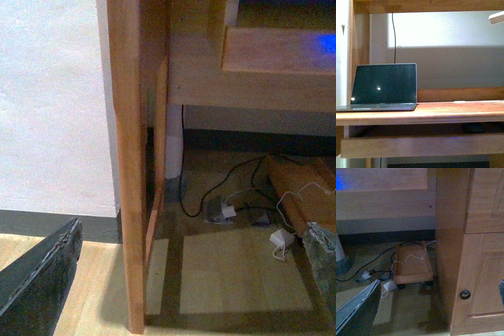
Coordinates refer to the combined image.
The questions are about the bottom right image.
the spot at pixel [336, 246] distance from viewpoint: 42.8 inches
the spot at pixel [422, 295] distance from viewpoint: 38.5 inches
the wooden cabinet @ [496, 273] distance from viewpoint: 18.9 inches
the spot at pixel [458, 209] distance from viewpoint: 16.6 inches
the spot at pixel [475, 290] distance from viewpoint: 20.4 inches
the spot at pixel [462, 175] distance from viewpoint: 14.4 inches
